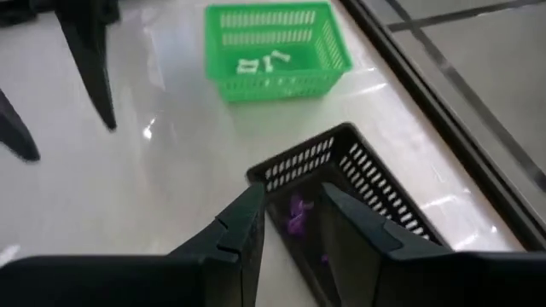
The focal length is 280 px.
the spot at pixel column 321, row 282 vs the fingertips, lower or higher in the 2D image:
lower
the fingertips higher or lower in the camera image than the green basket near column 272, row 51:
lower
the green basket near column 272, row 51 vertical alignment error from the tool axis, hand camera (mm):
50 up
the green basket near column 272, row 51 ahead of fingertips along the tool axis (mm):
290
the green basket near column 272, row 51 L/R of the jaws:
left
